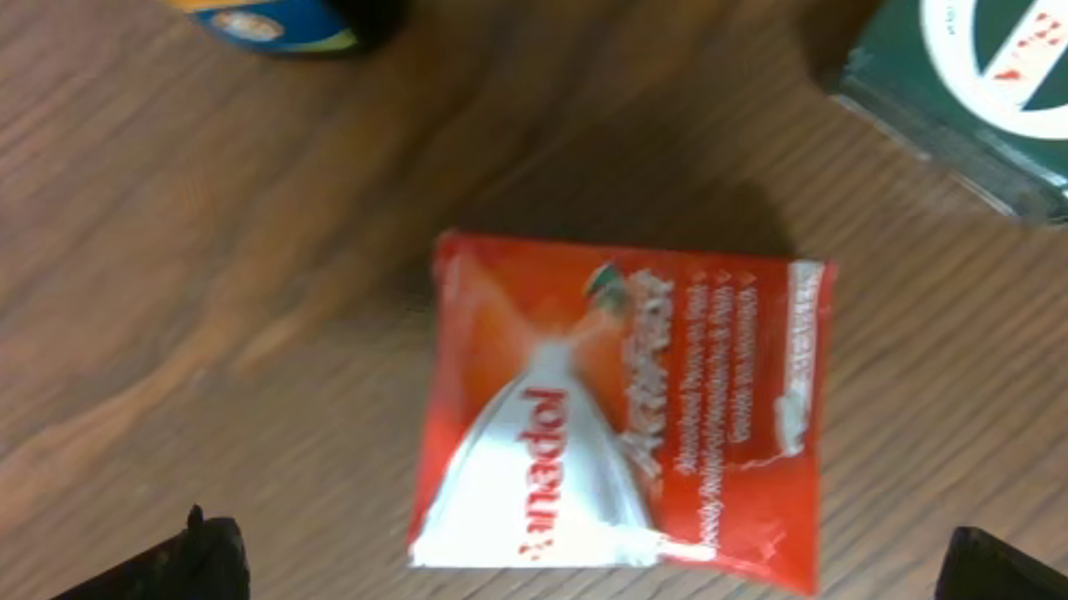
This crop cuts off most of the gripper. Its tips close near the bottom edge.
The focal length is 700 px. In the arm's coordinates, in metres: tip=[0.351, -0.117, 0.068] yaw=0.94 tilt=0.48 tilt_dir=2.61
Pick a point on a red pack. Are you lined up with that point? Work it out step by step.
Red pack: pixel (624, 415)
Where the gripper would land: (603, 511)
Error right in the picture ≈ 0.004 m
Error up in the picture ≈ 0.019 m
Picture right, in the arm's axes = (cos(yaw), sin(yaw)) = (cos(0.94), sin(0.94)) = (0.590, 0.808)
Picture up, in the arm's axes = (-sin(yaw), cos(yaw)) = (-0.808, 0.590)
Move = error right · picture right + error up · picture up = 0.004 · (0.590, 0.808) + 0.019 · (-0.808, 0.590) = (-0.013, 0.014) m
Target = tip + move = (0.351, -0.117) + (-0.013, 0.014) = (0.338, -0.103) m
Length of the move = √((-0.013)² + 0.014²) = 0.019 m
Lined up (within 0.02 m)? 0.019 < 0.02, so yes
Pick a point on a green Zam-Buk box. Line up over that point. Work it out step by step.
Green Zam-Buk box: pixel (1036, 39)
Where the gripper would land: (603, 511)
Error right in the picture ≈ 0.089 m
Error up in the picture ≈ 0.096 m
Picture right, in the arm's axes = (cos(yaw), sin(yaw)) = (cos(0.94), sin(0.94)) = (0.590, 0.808)
Picture up, in the arm's axes = (-sin(yaw), cos(yaw)) = (-0.808, 0.590)
Move = error right · picture right + error up · picture up = 0.089 · (0.590, 0.808) + 0.096 · (-0.808, 0.590) = (-0.025, 0.129) m
Target = tip + move = (0.351, -0.117) + (-0.025, 0.129) = (0.326, 0.012) m
Length of the move = √((-0.025)² + 0.129²) = 0.131 m
Lined up already (within 0.02 m)? 0.131 ≥ 0.02, so no
